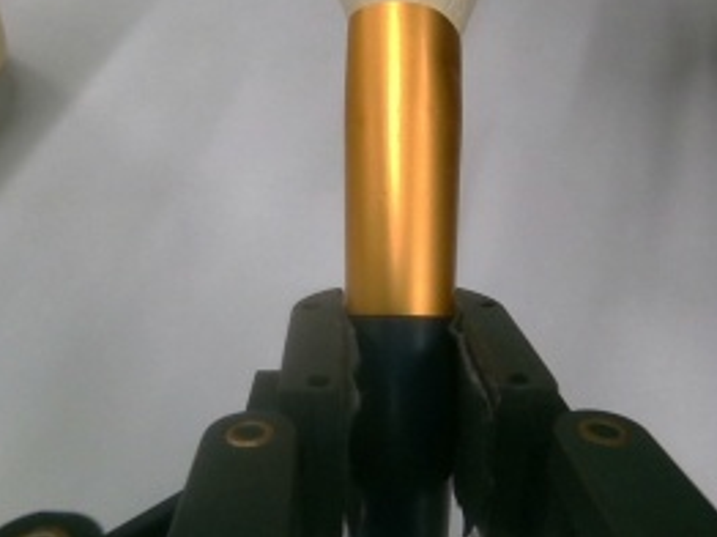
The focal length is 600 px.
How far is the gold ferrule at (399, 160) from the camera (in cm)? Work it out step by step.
Physical span ≈ 1.5 cm
Edge pixels: (346, 160), (458, 160)
Apparent span = 458 − 346 = 112 px
Depth = focal length × physical span / apparent span = 600 × 1.5 / 112 = 8.0 cm
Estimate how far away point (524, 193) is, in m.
0.221
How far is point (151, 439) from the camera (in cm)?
15.8
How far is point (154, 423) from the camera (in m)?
0.160
